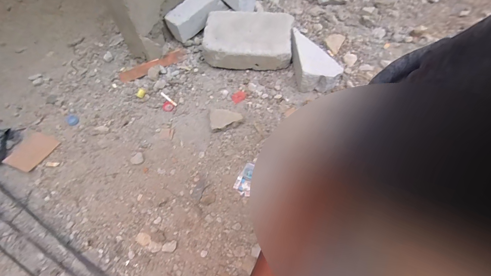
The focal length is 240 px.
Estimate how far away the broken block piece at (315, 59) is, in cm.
76.1
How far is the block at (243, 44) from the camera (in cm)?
80.5
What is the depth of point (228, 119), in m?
0.671
